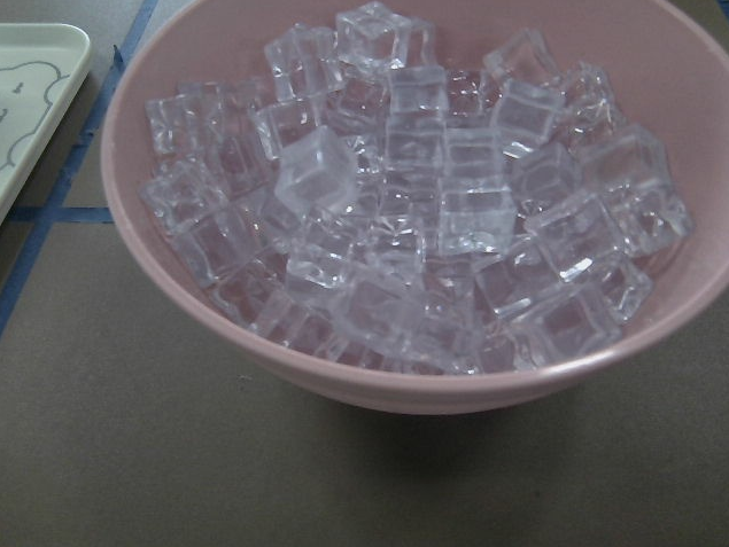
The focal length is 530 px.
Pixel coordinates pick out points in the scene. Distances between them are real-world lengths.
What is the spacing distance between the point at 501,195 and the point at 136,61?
0.133 metres

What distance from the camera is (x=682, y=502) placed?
0.191 meters

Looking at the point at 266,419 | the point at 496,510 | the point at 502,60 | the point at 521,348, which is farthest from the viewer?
the point at 502,60

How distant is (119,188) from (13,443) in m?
0.130

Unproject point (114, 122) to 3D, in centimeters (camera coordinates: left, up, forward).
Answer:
(7.8, 4.7, 16.6)

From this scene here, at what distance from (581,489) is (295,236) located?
0.138 metres

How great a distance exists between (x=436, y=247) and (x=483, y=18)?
0.121m

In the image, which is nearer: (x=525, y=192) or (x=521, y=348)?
(x=521, y=348)

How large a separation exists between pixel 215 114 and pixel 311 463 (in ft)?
0.446

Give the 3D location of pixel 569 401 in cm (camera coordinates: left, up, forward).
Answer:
(-8.2, -5.1, 21.3)

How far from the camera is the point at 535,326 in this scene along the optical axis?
164 millimetres

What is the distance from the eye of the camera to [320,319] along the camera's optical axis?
6.79 inches

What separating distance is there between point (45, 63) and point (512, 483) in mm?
365

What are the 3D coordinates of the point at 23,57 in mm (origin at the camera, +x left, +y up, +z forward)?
(221, 140, 345)

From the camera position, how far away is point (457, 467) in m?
0.200

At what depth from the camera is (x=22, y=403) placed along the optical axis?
0.220 metres

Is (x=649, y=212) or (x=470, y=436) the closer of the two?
(x=649, y=212)

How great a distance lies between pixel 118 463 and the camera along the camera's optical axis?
0.672 ft

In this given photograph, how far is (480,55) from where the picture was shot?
0.243 m

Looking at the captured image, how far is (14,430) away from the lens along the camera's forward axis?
0.213 m

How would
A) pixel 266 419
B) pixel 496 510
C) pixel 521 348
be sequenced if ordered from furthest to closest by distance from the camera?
pixel 266 419 > pixel 496 510 > pixel 521 348

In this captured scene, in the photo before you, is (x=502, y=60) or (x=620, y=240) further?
(x=502, y=60)

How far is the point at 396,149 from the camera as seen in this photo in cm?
20.2
